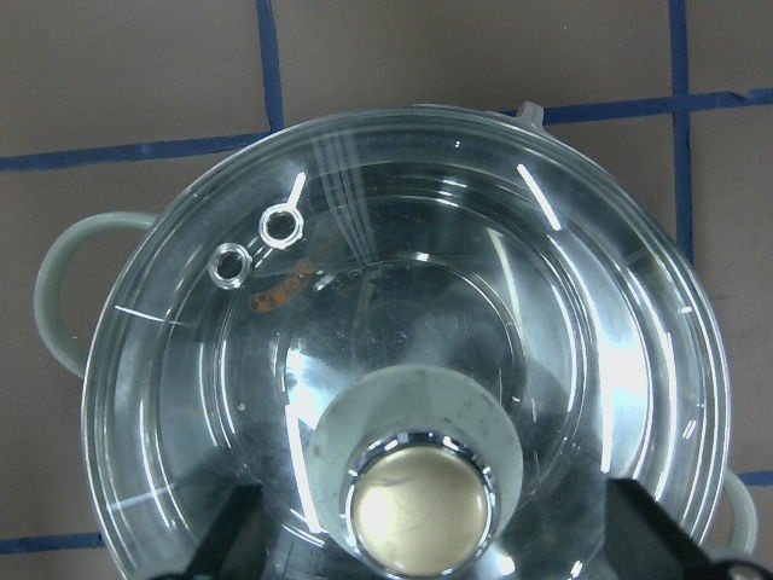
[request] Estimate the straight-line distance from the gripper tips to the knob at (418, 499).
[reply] 0.009 metres
